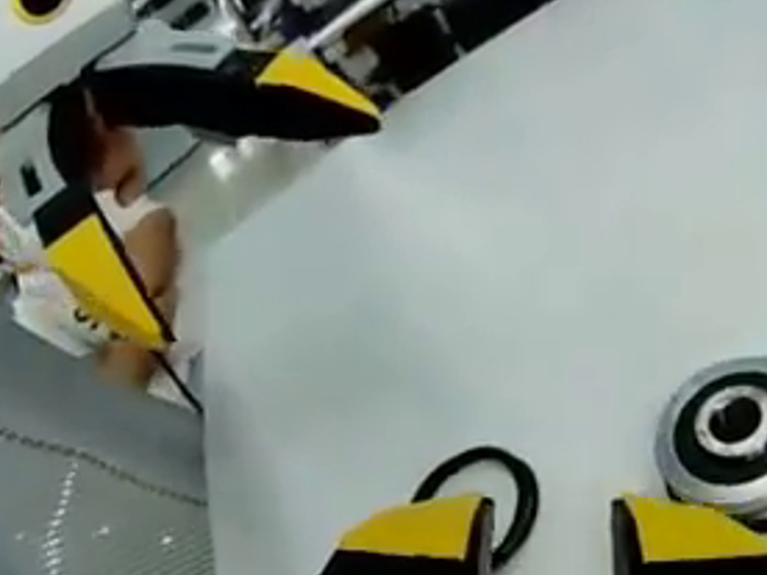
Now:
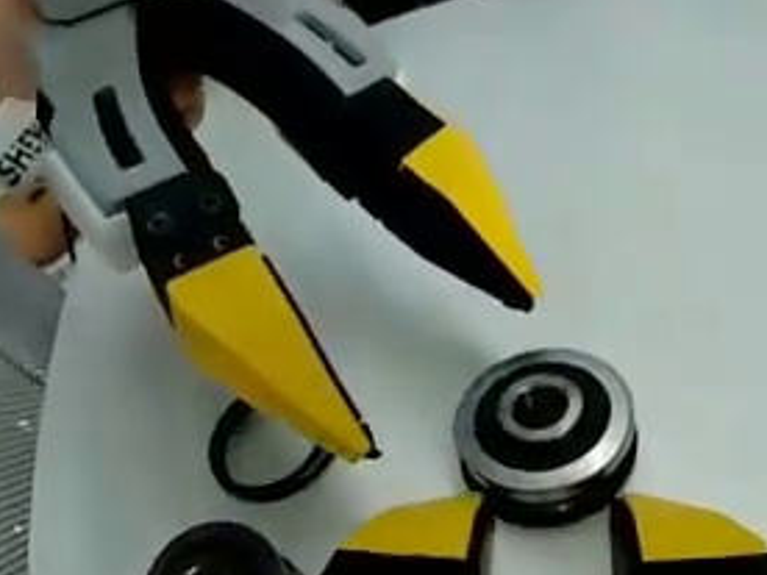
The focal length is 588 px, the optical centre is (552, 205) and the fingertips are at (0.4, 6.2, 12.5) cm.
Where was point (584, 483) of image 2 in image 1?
out of view
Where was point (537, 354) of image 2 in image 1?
[721, 366]
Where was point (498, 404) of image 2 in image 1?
[694, 424]
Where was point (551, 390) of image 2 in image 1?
[743, 401]
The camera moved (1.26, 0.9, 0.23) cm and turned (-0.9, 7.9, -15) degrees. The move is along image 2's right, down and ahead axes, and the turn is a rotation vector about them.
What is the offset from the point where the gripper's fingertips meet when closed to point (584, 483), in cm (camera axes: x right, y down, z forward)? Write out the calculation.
In image 1: out of view, so can't triangulate
Estimated depth ≈ 11.4 cm
Right of the camera ≈ 0.7 cm
Down from the camera ≈ 5.8 cm
Offset = (right, down, depth) - fingertips = (0.7, 5.8, 11.4) - (0.4, 6.2, 12.5) = (0.3, -0.4, -1.1) cm
Would the fingertips close on that exact spot? yes
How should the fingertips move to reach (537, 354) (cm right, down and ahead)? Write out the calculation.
In image 1: (721, 366)
Lens distortion: too large to triangulate
Estimated depth ≈ 14.5 cm
Right of the camera = (x - centre x) × depth / focal length = (537 - 552) × 14.5 / 588 = -0.4 cm
Down from the camera = (y - centre y) × depth / focal length = (354 - 205) × 14.5 / 588 = 3.7 cm
Offset = (right, down, depth) - fingertips = (-0.4, 3.7, 14.5) - (0.4, 6.2, 12.5) = (-0.8, -2.5, 2.0) cm
Would the fingertips close on that exact spot? no
